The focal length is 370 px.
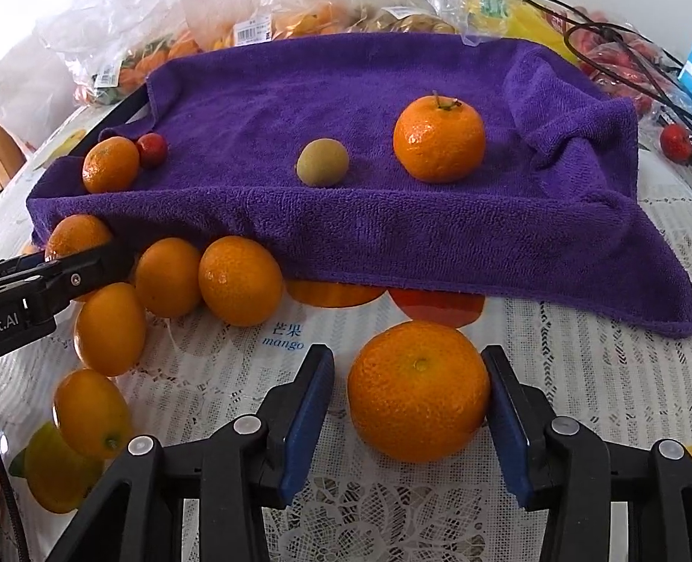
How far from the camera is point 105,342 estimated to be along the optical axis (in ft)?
0.403

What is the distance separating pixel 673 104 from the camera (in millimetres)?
165

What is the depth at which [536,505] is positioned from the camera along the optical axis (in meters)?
0.059

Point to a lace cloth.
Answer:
(610, 393)

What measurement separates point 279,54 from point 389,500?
318mm

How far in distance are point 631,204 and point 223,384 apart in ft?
0.540

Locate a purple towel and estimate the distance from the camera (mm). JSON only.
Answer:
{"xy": [339, 103], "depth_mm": 237}

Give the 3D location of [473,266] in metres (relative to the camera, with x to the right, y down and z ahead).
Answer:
(0.046, -0.005, 0.128)

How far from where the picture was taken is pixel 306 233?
0.446ft

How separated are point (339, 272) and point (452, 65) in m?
0.205

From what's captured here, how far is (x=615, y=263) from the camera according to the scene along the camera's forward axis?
0.110 m

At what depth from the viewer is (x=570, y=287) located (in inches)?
4.79

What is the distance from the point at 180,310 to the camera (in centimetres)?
14.1

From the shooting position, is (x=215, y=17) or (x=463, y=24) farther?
(x=215, y=17)

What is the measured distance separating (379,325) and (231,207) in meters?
0.073

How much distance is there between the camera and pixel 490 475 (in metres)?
0.098

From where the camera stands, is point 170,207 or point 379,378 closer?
point 379,378

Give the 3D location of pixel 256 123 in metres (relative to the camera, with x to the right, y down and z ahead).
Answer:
(-0.065, -0.106, 0.234)

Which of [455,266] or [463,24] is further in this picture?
[463,24]
